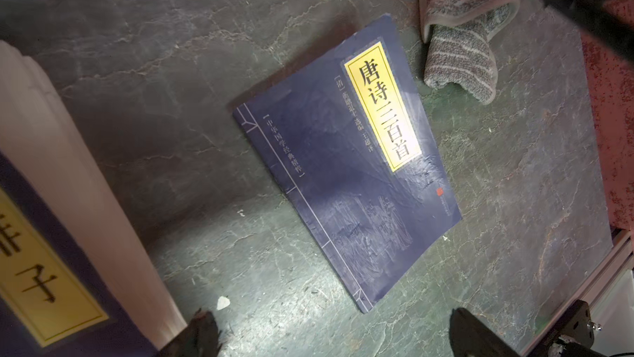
Prompt: is the book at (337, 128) down or up from the fluffy grey cloth at (468, 8) in the photo? one word answer
Response: Down.

Prompt: Hey, if someone wanted to slide the grey striped cloth at (461, 59) so it lines up with the gripper, would they push it right or left in the photo?
Response: Left.

Prompt: in the frame, does the fluffy grey cloth at (468, 8) sit left or right of the yellow title label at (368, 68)?
Response: Right.

Prompt: Would the fingertips undershoot the level of the yellow title label were the gripper moved 30cm forward along its axis? True or false?
Response: False.

Prompt: In terms of the image's left and right, which way does the grey striped cloth at (461, 59) go to reach the book?
Response: Left.

